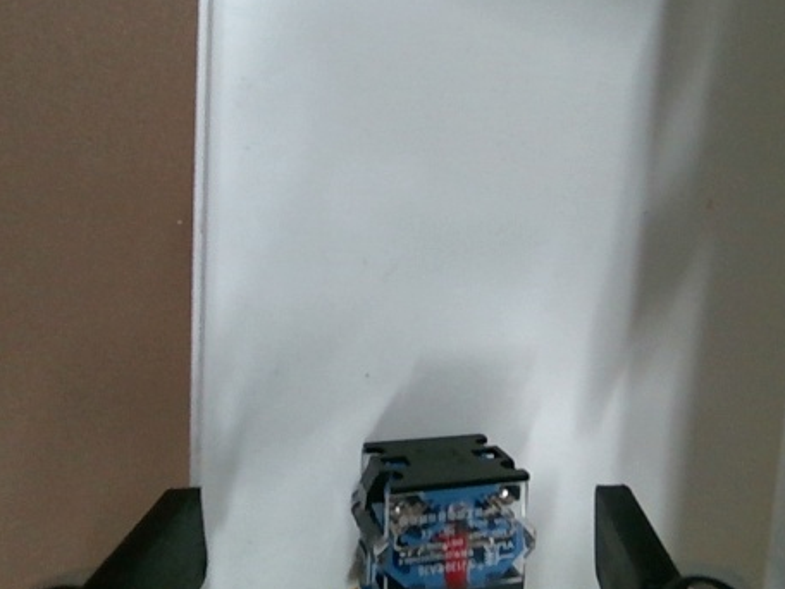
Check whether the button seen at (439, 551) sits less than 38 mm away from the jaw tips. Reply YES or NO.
YES
